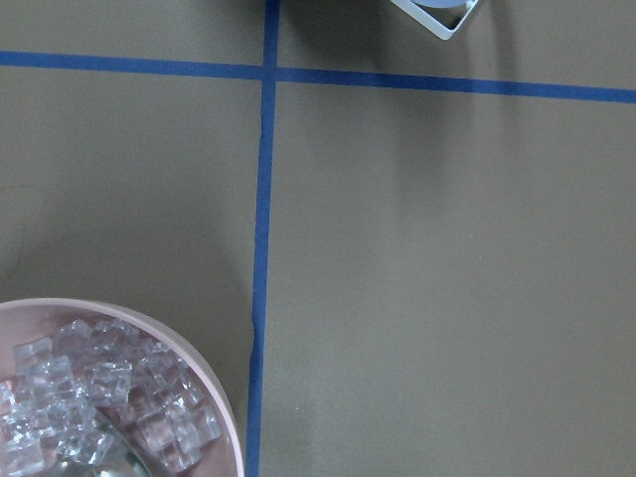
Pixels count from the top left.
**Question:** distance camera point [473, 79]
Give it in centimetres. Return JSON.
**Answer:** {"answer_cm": 34.2}

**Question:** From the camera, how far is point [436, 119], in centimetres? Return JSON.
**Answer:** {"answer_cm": 34.2}

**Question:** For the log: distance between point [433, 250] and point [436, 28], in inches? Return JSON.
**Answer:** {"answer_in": 6.4}

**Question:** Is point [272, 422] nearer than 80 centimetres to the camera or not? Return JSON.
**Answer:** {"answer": true}

